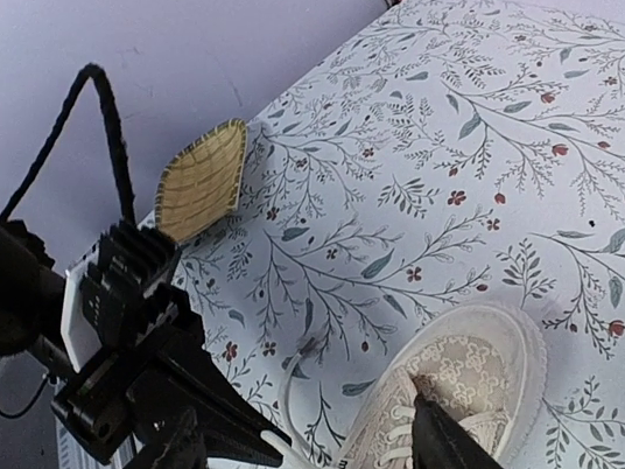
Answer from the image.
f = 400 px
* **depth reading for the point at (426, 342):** 22cm
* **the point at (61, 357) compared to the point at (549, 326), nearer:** The point at (61, 357)
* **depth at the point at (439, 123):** 39cm
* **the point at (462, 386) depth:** 21cm
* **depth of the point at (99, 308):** 13cm
